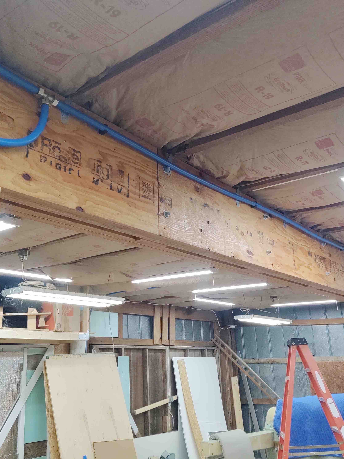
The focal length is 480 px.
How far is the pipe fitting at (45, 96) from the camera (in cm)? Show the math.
Endpoints: (37, 91), (56, 106)
Physical size ~ 7.9 cm
Size in the image = sqrt((56 - 37)**2 + (106 - 91)**2) = 24 px
Distance from the camera = focal length * physical size / size in the image = 480 * 7.9 / 24 = 158.0 cm
